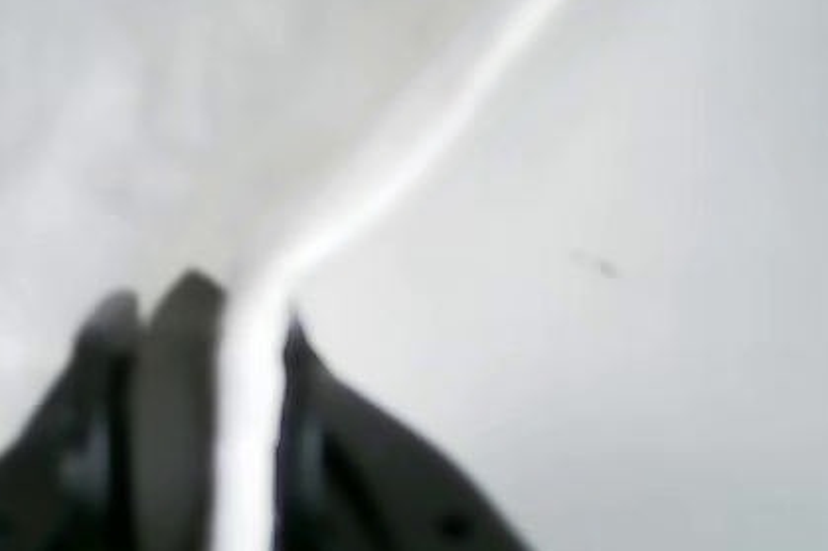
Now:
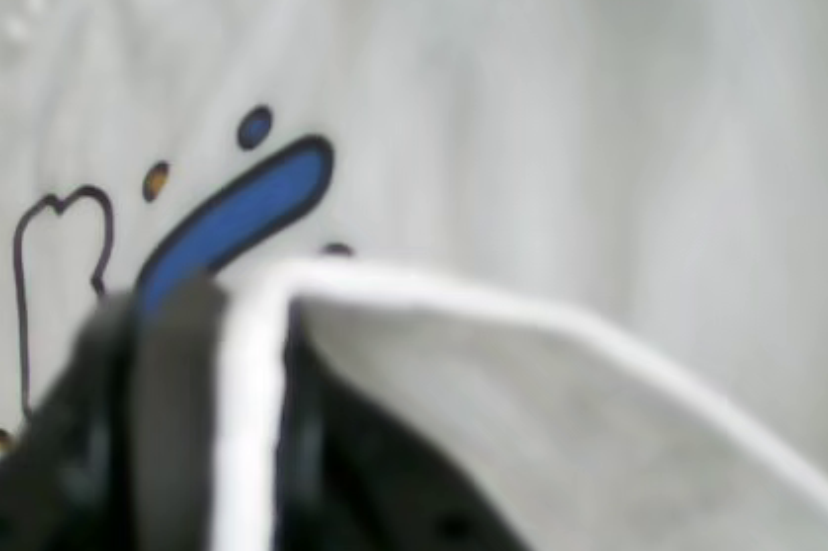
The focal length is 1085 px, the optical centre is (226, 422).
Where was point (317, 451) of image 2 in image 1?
on the gripper
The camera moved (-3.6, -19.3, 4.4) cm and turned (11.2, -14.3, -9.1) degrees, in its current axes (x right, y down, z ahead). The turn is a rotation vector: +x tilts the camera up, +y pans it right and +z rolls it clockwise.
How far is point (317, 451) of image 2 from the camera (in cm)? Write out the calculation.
Same point in image 1: it moves with the camera, so can't triangulate
Depth ≈ 9.5 cm
